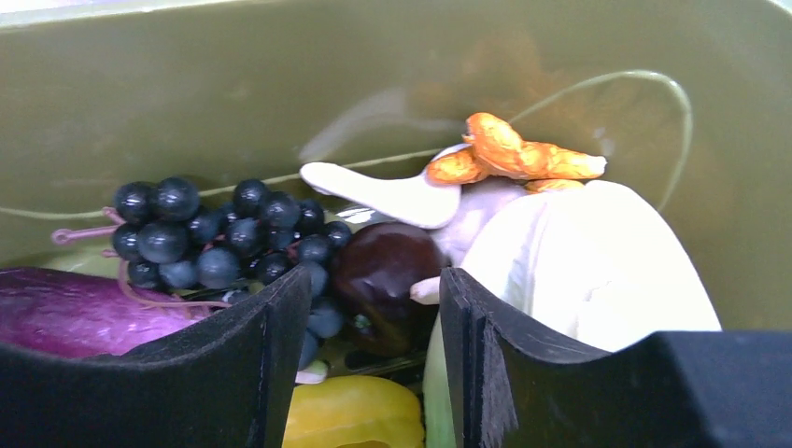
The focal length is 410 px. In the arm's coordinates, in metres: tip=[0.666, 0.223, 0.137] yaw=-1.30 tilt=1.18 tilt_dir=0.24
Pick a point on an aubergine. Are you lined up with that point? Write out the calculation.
Aubergine: at (391, 257)
Going straight down, the gripper lands at: (370, 287)
Offset right in the picture ≈ 0.009 m
Offset up in the picture ≈ 0.014 m
Picture right, in the arm's axes = (cos(yaw), sin(yaw)) = (cos(-1.30), sin(-1.30)) = (0.267, -0.964)
Picture up, in the arm's axes = (-sin(yaw), cos(yaw)) = (0.964, 0.267)
Move = offset right × picture right + offset up × picture up = 0.009 × (0.267, -0.964) + 0.014 × (0.964, 0.267) = (0.016, -0.005) m
Target = tip + move = (0.666, 0.223) + (0.016, -0.005) = (0.682, 0.218) m
Length of the move = √(0.016² + (-0.005)²) = 0.017 m
Lined up (within 0.02 m)? 0.017 < 0.02, so yes
